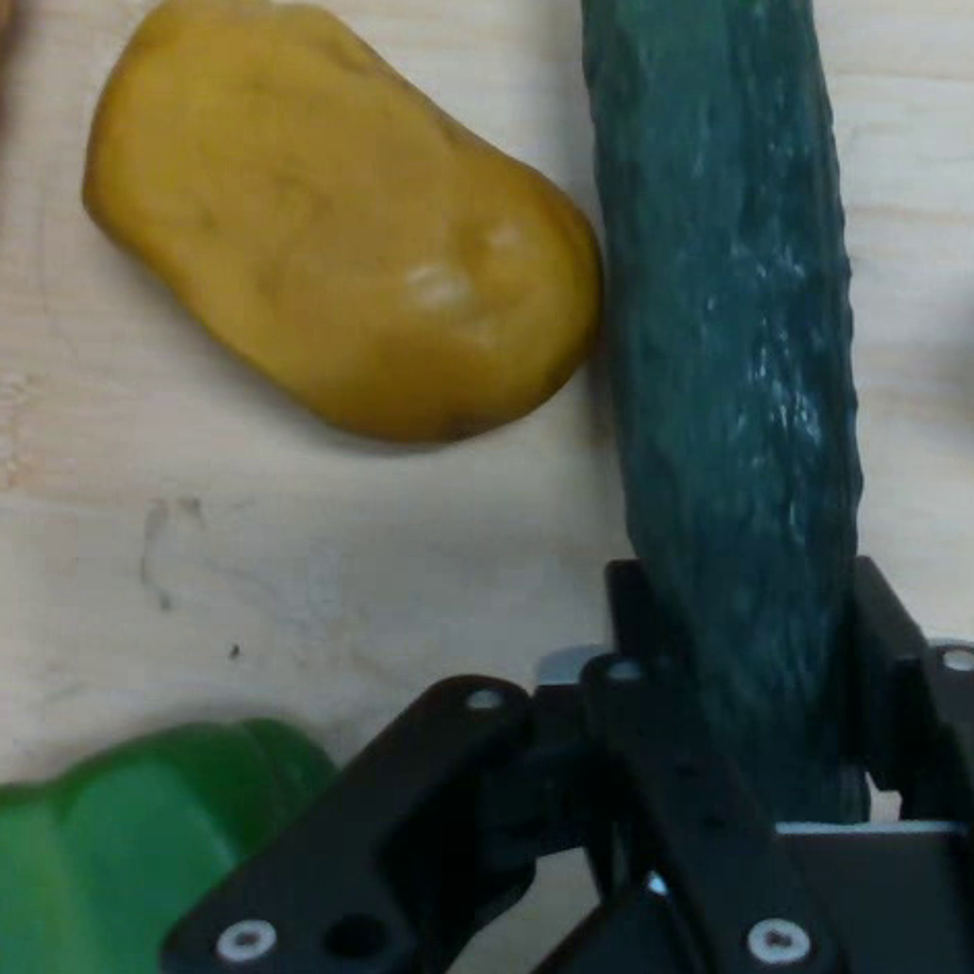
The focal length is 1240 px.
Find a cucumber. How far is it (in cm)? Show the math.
Location: (717, 166)
Edge pixels: (615, 417), (855, 396)
Apparent size = √((855 − 615)² + (417 − 396)²) = 241 px
Physical size ≈ 3.4 cm
Distance = focal length × physical size ÷ apparent size = 1240 × 3.4 ÷ 241 = 17.5 cm
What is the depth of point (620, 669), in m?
0.15
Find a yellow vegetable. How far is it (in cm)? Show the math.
Location: (391, 265)
Edge pixels: (123, 59), (554, 392)
Apparent size = √((554 − 123)² + (392 − 59)²) = 545 px
Physical size ≈ 8.4 cm
Distance = focal length × physical size ÷ apparent size = 1240 × 8.4 ÷ 545 = 19.1 cm
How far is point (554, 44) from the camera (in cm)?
23.3
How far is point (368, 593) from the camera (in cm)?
22.6
